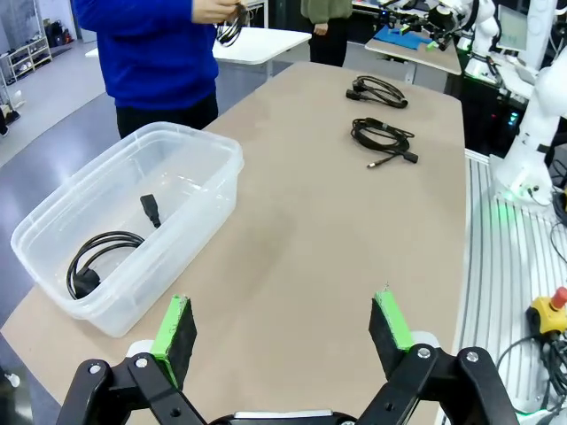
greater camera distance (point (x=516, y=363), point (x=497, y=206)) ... Point (x=497, y=206)
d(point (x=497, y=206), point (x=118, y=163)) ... 92.7 cm
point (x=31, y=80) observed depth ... 381.3 cm
